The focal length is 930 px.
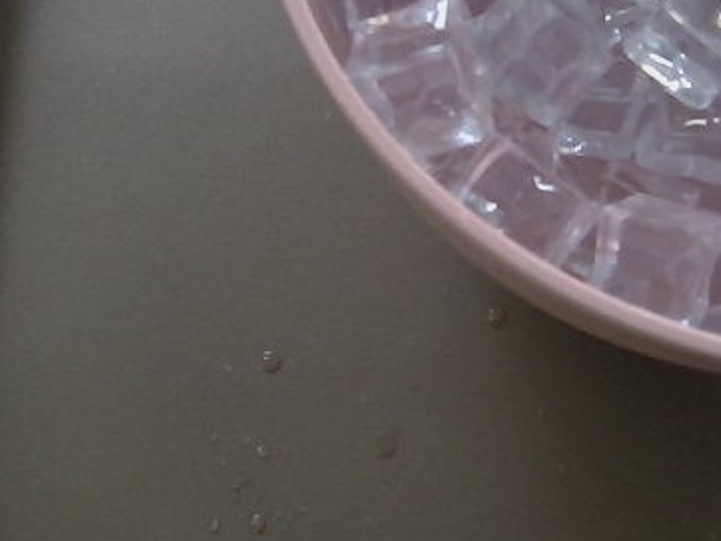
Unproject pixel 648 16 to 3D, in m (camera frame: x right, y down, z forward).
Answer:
(0.061, -0.054, 0.193)

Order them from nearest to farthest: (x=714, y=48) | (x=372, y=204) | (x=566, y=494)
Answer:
1. (x=714, y=48)
2. (x=566, y=494)
3. (x=372, y=204)

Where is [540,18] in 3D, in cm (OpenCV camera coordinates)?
(3.7, -5.2, 19.0)

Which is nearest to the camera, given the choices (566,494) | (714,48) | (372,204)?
(714,48)

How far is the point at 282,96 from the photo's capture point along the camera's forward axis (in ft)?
0.86

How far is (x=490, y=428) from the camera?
23.3 cm

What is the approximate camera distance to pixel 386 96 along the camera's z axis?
0.573 feet

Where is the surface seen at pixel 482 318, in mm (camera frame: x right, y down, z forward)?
(32, 12, 241)

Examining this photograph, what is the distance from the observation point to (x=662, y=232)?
0.18 meters

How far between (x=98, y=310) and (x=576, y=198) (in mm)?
132

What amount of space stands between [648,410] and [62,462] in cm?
14.7

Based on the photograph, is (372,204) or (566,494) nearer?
(566,494)

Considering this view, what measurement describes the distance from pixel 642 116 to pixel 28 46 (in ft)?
0.58

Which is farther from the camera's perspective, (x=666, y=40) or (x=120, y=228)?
(x=120, y=228)

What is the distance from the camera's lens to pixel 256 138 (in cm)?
25.9

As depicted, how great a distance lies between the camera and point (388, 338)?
0.790 ft

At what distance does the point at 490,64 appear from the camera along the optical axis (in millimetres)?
188

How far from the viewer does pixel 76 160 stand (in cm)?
26.0

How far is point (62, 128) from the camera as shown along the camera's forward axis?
263 millimetres

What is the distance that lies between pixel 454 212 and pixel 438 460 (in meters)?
0.10

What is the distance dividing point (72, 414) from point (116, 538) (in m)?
0.03

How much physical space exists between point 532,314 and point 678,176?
62mm

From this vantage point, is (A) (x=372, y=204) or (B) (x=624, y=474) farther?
(A) (x=372, y=204)
